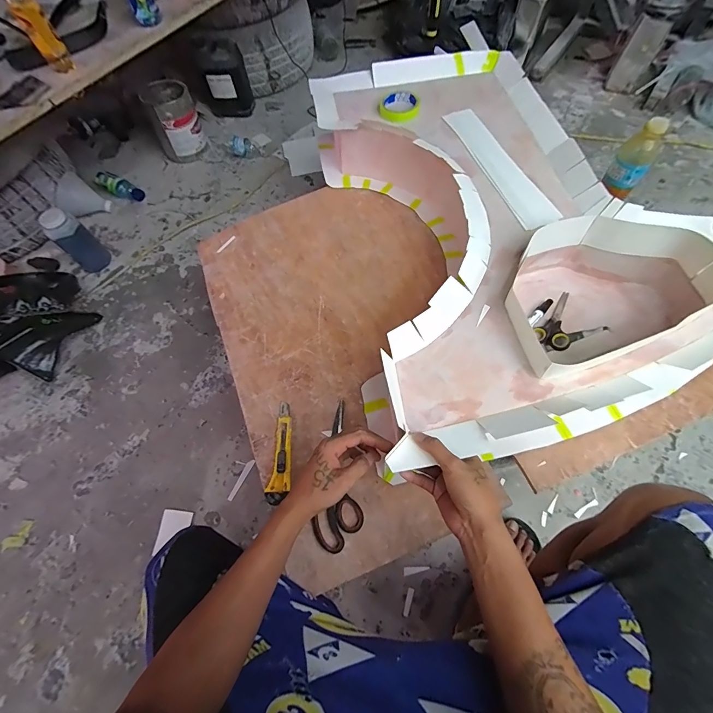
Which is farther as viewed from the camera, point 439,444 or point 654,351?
point 654,351

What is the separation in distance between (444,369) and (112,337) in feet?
3.239

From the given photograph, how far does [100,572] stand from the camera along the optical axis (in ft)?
2.490

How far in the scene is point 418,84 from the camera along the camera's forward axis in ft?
2.793

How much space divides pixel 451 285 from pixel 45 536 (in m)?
1.009

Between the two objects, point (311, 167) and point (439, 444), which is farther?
point (311, 167)

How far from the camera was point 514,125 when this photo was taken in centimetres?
78.1

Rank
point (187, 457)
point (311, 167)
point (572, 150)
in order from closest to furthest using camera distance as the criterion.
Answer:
point (572, 150) → point (187, 457) → point (311, 167)

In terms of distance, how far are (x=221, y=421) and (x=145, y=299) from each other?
504mm

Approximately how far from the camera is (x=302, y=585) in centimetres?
51.9

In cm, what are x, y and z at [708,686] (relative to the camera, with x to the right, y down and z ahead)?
(28.6, 26.8, 29.3)

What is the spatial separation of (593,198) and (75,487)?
1.251 metres

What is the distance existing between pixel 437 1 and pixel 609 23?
90.6 cm

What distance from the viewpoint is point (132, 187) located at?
4.338 feet

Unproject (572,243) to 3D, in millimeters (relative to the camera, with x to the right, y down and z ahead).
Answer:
(381, -198, 634)

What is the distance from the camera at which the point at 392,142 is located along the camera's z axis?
83.4 cm

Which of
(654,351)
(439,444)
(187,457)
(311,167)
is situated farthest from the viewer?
(311,167)

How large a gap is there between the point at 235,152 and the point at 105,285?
2.238 feet

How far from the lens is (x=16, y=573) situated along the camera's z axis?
0.772m

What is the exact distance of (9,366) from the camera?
94.5 cm

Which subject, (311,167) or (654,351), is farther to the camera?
(311,167)

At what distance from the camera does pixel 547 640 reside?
0.317 meters

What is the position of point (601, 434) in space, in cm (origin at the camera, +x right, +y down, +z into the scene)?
(40.8, 12.9, 60.0)
